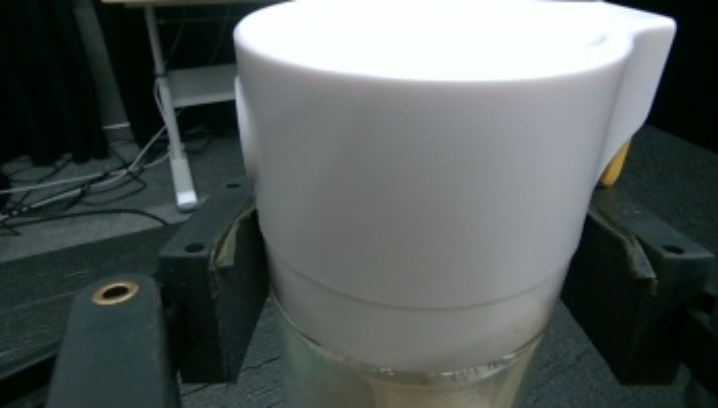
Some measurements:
Query: Kindly provide the distance between the jar at (429, 210) and the surface at (32, 54). Give it in centimeters. Roughly is fine. Answer in JSON.
Result: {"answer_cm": 196}
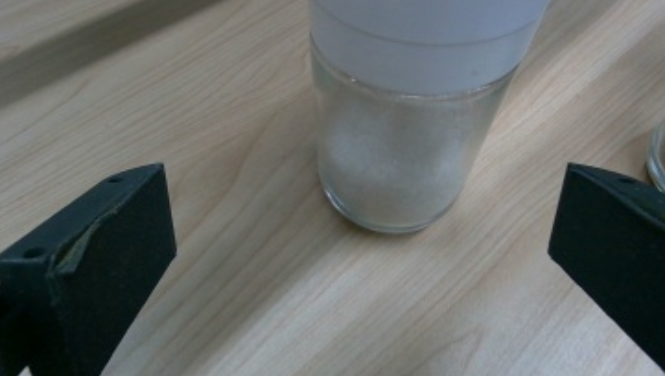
Query: Kindly provide the distance between the surface at (470, 34) and the surface at (181, 118). Give it in centimeters. Roughly is fine. Answer in JSON.
Result: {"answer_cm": 18}
